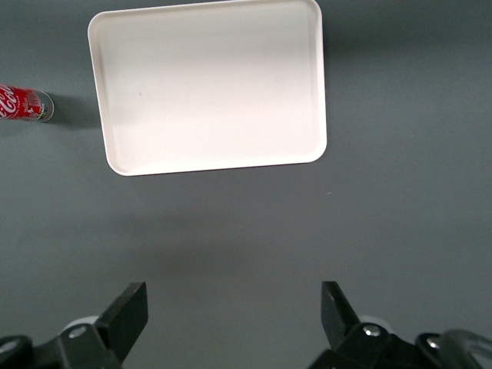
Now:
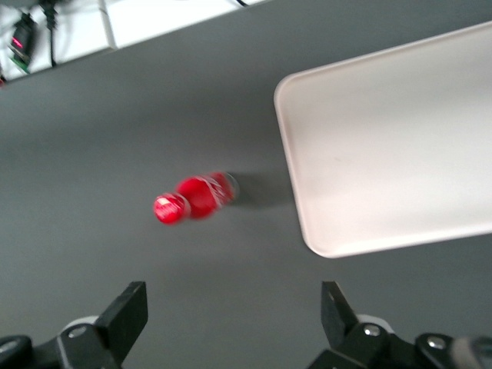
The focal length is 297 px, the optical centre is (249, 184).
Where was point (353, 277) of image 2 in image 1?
[147, 197]
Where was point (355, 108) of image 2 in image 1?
[158, 50]
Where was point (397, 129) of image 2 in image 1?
[190, 74]
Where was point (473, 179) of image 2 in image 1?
[245, 125]
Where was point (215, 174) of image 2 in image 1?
[23, 89]
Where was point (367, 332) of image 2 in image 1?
on the gripper
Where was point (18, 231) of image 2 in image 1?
out of view
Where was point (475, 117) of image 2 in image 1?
[250, 74]
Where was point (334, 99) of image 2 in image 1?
[141, 40]
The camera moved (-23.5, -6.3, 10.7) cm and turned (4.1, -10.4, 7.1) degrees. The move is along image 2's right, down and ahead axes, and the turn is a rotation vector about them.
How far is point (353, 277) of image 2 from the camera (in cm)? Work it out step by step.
In image 1: (147, 197)
Lens distortion: small
Corrected for the turn = (147, 197) rotated by (-4.1, 10.4, -7.1) degrees = (207, 226)
Disparity in x = 207 - 353 = -146 px
Pixels from centre = 207 - 249 = -42 px
Depth = (focal length · move right - pixels from centre · move ahead) / disparity = (297 · (-23.5) - (-42) · 10.7) / (-146) = (-6979.5 - (-449.4)) / (-146) = -6530.1 / (-146) = 44.7 cm
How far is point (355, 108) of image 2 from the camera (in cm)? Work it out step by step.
In image 1: (158, 50)
Lens distortion: small
Corrected for the turn = (158, 50) rotated by (-4.1, 10.4, -7.1) degrees = (203, 88)
Disparity in x = 203 - 355 = -152 px
Pixels from centre = 203 - 249 = -46 px
Depth = (focal length · move right - pixels from centre · move ahead) / disparity = (297 · (-23.5) - (-46) · 10.7) / (-152) = (-6979.5 - (-492.2)) / (-152) = -6487.3 / (-152) = 42.7 cm
